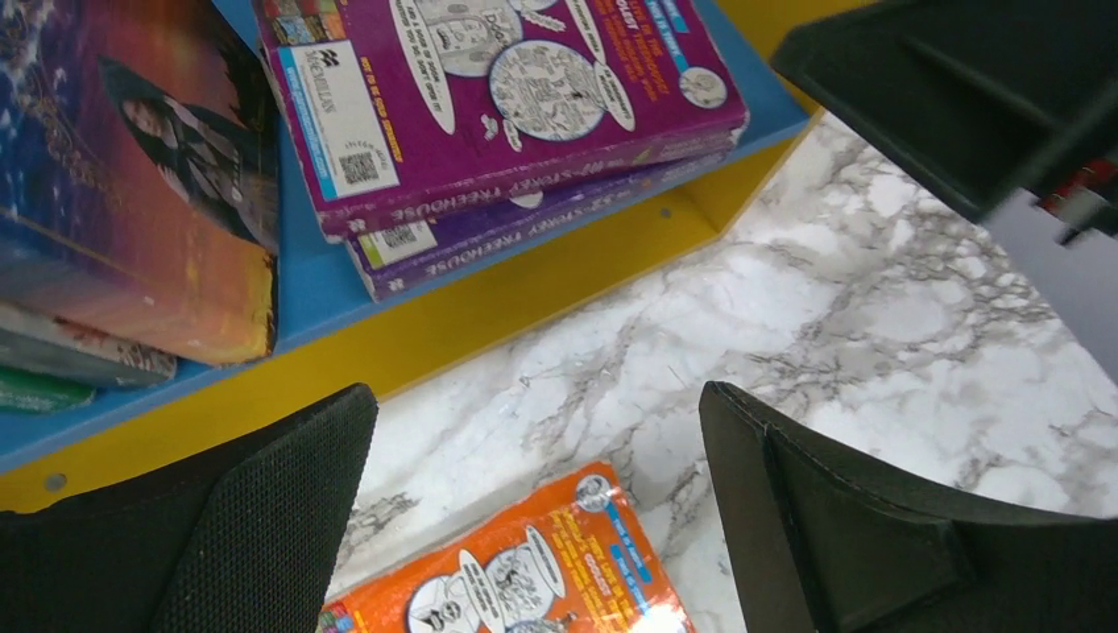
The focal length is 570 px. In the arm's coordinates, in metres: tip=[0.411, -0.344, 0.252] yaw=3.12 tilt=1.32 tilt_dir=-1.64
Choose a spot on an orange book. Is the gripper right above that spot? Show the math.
Orange book: at (553, 570)
Going straight down, the gripper lands at: (484, 509)
Error right in the image ~ 0.039 m
Error up in the image ~ -0.036 m
Image right, in the arm's axes = (cos(yaw), sin(yaw)) = (cos(3.12), sin(3.12)) = (-1.000, 0.022)
Image up, in the arm's axes = (-sin(yaw), cos(yaw)) = (-0.022, -1.000)
Move = error right * image right + error up * image up = 0.039 * (-1.000, 0.022) + (-0.036) * (-0.022, -1.000) = (-0.038, 0.037) m
Goal = tip + move = (0.411, -0.344) + (-0.038, 0.037) = (0.373, -0.307) m
Distance to move = sqrt((-0.038)**2 + 0.037**2) = 0.053 m
Lined up (within 0.02 m)? 0.053 >= 0.02, so no
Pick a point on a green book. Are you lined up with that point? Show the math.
Green book: at (33, 394)
Going straight down, the gripper lands at: (484, 509)
Error right in the image ~ -0.160 m
Error up in the image ~ 0.014 m
Image right, in the arm's axes = (cos(yaw), sin(yaw)) = (cos(3.12), sin(3.12)) = (-1.000, 0.022)
Image up, in the arm's axes = (-sin(yaw), cos(yaw)) = (-0.022, -1.000)
Move = error right * image right + error up * image up = -0.160 * (-1.000, 0.022) + 0.014 * (-0.022, -1.000) = (0.160, -0.018) m
Goal = tip + move = (0.411, -0.344) + (0.160, -0.018) = (0.571, -0.362) m
Distance to move = sqrt(0.160**2 + (-0.018)**2) = 0.161 m
Lined up (within 0.02 m)? 0.161 >= 0.02, so no
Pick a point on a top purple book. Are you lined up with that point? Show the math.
Top purple book: at (467, 104)
Going straight down, the gripper lands at: (484, 509)
Error right in the image ~ -0.026 m
Error up in the image ~ 0.135 m
Image right, in the arm's axes = (cos(yaw), sin(yaw)) = (cos(3.12), sin(3.12)) = (-1.000, 0.022)
Image up, in the arm's axes = (-sin(yaw), cos(yaw)) = (-0.022, -1.000)
Move = error right * image right + error up * image up = -0.026 * (-1.000, 0.022) + 0.135 * (-0.022, -1.000) = (0.023, -0.136) m
Goal = tip + move = (0.411, -0.344) + (0.023, -0.136) = (0.434, -0.480) m
Distance to move = sqrt(0.023**2 + (-0.136)**2) = 0.138 m
Lined up (within 0.02 m)? 0.138 >= 0.02, so no
